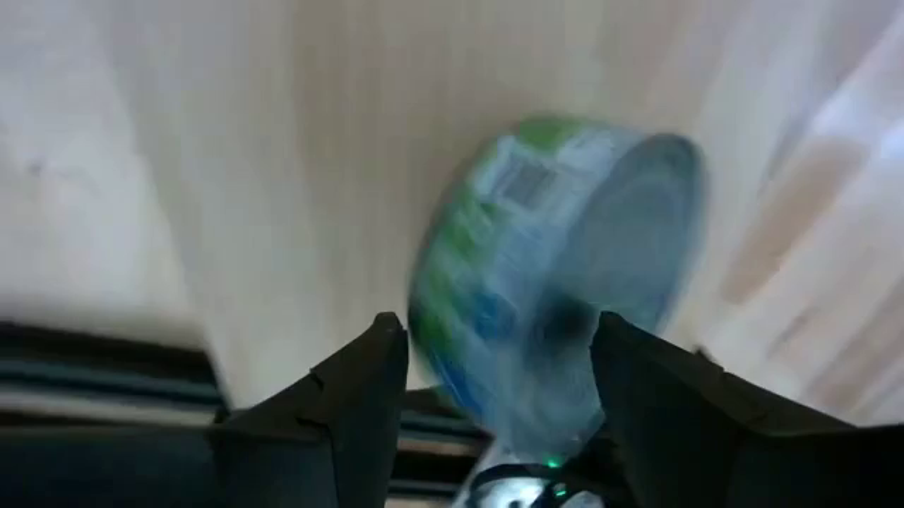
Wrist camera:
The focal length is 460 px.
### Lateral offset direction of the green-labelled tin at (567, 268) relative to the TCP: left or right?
The green-labelled tin at (567, 268)? right.

